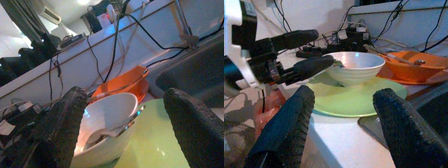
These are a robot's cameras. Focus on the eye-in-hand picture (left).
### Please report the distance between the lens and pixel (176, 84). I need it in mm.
about 519 mm

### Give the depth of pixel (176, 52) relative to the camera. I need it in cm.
about 58.4 cm

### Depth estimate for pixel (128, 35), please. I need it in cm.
about 55.9 cm

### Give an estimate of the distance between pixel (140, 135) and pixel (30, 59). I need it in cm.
about 60.5 cm

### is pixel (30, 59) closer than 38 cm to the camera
no

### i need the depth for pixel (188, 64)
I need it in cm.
about 51.9 cm

